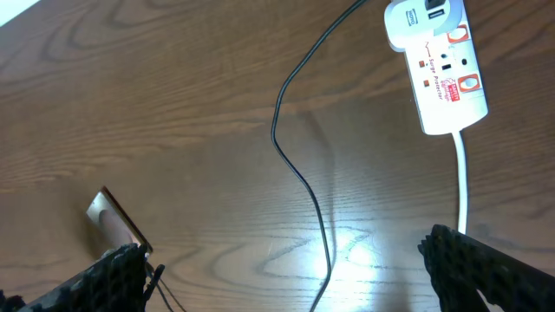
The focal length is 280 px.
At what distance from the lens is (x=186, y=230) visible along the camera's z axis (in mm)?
496

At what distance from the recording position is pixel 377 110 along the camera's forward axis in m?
0.358

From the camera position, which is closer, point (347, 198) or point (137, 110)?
point (347, 198)

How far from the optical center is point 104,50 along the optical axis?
0.508 meters

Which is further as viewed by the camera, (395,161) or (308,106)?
(308,106)

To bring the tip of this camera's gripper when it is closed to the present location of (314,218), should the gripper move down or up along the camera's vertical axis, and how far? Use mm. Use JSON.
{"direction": "down", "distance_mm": 58}

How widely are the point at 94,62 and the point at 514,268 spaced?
0.635m

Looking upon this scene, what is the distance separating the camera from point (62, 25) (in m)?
0.537

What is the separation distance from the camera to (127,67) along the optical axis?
1.623ft

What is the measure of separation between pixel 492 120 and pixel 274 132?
0.265m

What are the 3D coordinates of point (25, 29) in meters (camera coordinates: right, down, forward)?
(-0.514, -0.257, 0.575)

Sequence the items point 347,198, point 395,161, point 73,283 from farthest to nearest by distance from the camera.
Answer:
point 347,198, point 395,161, point 73,283

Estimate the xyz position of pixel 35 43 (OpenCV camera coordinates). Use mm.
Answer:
(-489, -227, 570)

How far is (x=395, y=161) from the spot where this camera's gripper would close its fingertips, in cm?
30.7

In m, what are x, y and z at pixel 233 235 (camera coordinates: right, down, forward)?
(-0.067, 0.132, 0.461)

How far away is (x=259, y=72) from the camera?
40.9 cm

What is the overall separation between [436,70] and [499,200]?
169 mm

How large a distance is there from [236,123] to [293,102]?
3.79 inches

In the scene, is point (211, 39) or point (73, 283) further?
point (211, 39)

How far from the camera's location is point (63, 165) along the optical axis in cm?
59.2

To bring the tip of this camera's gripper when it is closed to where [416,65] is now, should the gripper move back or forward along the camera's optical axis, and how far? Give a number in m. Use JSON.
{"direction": "forward", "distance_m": 0.219}

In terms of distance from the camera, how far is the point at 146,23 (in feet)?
1.534

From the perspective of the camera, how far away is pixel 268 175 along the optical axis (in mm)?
425

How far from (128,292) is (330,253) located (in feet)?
1.178

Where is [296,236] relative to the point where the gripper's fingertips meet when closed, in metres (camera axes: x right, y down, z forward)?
(0.032, 0.087, 0.327)

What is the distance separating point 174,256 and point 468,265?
52.4 cm

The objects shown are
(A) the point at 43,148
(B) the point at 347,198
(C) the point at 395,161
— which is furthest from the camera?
(A) the point at 43,148
